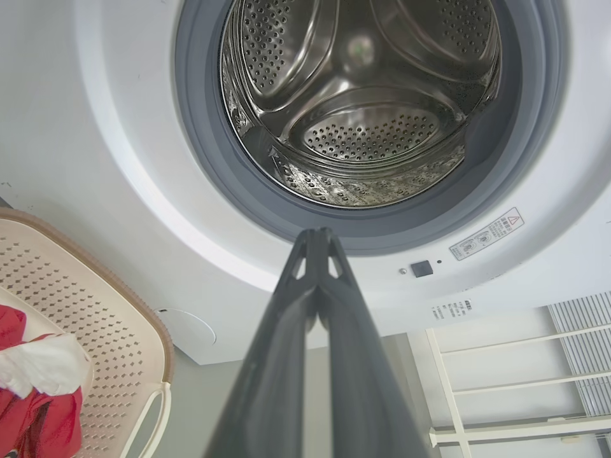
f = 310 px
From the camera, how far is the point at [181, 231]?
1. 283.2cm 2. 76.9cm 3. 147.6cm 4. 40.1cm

4.

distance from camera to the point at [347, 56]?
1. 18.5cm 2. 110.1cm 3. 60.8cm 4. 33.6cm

3.

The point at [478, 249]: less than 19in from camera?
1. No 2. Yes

2.

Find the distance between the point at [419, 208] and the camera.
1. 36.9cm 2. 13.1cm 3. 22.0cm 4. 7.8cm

1.

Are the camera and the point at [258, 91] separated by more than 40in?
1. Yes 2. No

2.

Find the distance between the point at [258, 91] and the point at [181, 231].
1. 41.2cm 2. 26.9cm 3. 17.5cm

1.

